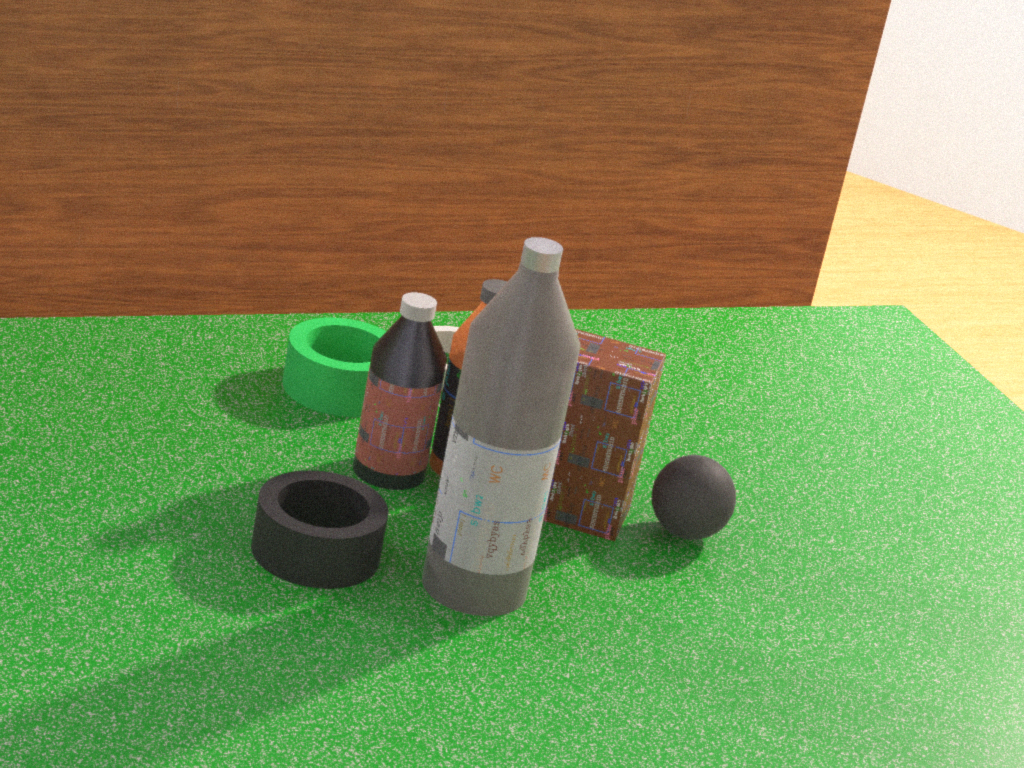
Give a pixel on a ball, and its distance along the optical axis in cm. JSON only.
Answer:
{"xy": [693, 497], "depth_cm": 200.8}

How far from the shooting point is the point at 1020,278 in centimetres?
500.7

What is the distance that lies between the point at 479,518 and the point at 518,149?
79.5 cm

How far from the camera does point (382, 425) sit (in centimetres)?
201.0

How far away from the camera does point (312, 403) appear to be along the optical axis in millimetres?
2139

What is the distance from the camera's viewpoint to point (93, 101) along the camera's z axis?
2.33m

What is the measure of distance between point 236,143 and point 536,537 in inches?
28.39

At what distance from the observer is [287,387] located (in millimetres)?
2159

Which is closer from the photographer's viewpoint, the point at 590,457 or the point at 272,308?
the point at 590,457

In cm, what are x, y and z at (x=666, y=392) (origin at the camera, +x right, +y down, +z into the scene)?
(15.3, 0.8, 230.6)

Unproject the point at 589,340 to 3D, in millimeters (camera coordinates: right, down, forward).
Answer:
(67, -38, 2008)

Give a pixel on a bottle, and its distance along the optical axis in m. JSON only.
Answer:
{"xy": [503, 441], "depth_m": 1.808}

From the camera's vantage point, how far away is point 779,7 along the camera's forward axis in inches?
101.86

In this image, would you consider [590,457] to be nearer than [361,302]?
Yes

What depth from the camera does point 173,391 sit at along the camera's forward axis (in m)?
2.12

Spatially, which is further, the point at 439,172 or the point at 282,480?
the point at 439,172

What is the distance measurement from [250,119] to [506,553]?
0.73m

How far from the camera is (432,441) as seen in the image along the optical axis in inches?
83.79

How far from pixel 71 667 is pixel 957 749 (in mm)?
691
